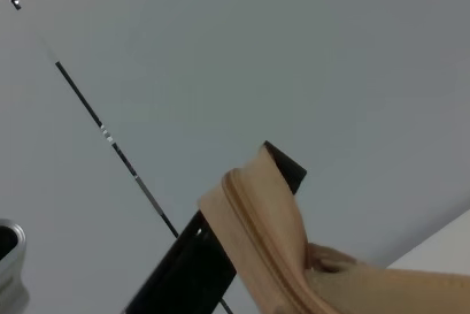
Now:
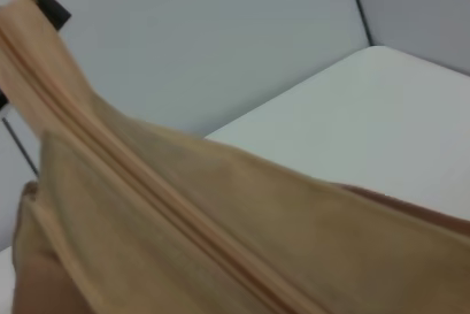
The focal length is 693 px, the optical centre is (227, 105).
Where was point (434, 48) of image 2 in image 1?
out of view
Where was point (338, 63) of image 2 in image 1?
out of view
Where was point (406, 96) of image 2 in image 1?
out of view
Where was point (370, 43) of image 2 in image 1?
out of view
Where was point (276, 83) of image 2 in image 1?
out of view
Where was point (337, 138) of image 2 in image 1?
out of view
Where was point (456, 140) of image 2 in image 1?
out of view
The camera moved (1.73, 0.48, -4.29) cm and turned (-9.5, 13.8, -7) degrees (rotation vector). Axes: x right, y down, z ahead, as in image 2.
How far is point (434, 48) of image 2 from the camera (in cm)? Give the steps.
Match in image 1: out of view, so can't triangulate
Depth ≈ 69.6 cm
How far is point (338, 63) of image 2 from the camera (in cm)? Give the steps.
Match in image 1: out of view, so can't triangulate
Depth ≈ 79.8 cm
